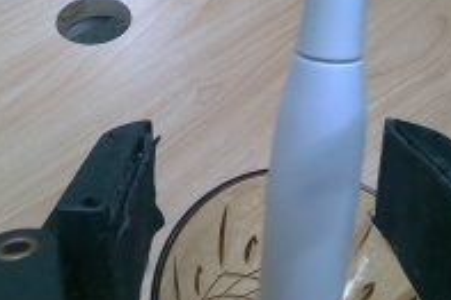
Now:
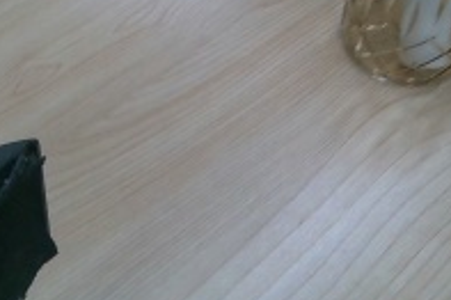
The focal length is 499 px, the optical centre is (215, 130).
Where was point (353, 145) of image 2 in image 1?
out of view
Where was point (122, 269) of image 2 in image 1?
out of view
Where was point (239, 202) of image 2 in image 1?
out of view
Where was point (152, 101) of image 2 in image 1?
out of view
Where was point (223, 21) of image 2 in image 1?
out of view
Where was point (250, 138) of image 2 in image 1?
out of view
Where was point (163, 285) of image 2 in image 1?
out of view
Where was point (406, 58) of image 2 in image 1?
out of view
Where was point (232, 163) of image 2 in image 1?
out of view
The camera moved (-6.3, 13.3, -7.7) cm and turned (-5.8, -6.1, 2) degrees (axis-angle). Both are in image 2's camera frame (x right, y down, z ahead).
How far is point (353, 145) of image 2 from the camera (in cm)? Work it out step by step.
Match in image 1: out of view, so can't triangulate
Estimated depth ≈ 25.0 cm
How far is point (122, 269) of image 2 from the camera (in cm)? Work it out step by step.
Match in image 1: out of view, so can't triangulate
Estimated depth ≈ 22.4 cm
